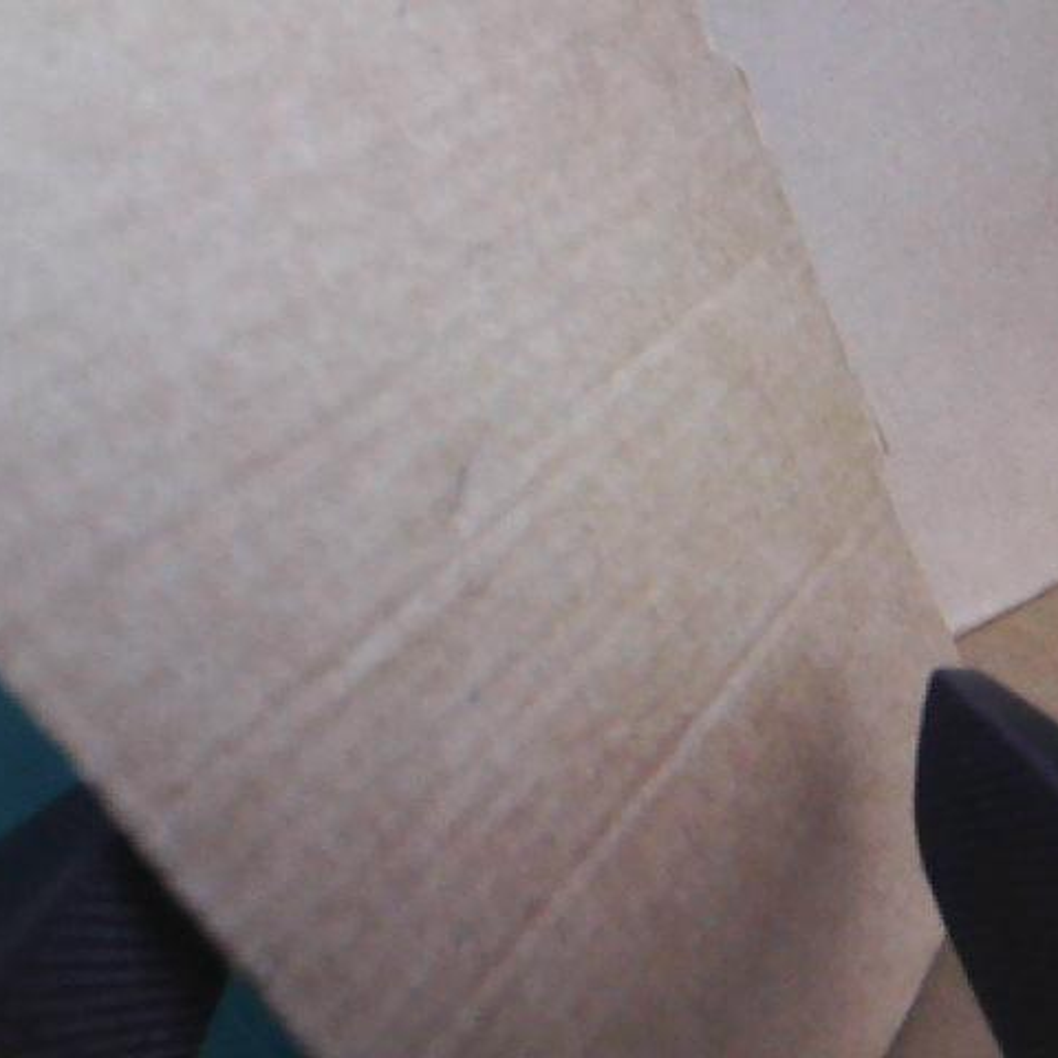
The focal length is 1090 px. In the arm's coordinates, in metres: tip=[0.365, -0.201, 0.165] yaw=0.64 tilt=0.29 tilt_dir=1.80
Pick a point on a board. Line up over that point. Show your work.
Board: pixel (457, 508)
Going straight down, the gripper lands at: (592, 761)
Offset right in the picture ≈ -0.014 m
Offset up in the picture ≈ 0.032 m
Picture right, in the arm's axes = (cos(yaw), sin(yaw)) = (cos(0.64), sin(0.64)) = (0.802, 0.597)
Picture up, in the arm's axes = (-sin(yaw), cos(yaw)) = (-0.597, 0.802)
Move = offset right * picture right + offset up * picture up = -0.014 * (0.802, 0.597) + 0.032 * (-0.597, 0.802) = (-0.030, 0.017) m
New position = tip + move = (0.365, -0.201) + (-0.030, 0.017) = (0.335, -0.184) m
Length of the move = sqrt((-0.030)^2 + 0.017^2) = 0.034 m
Already lined up (within 0.02 m)? 0.034 >= 0.02, so no
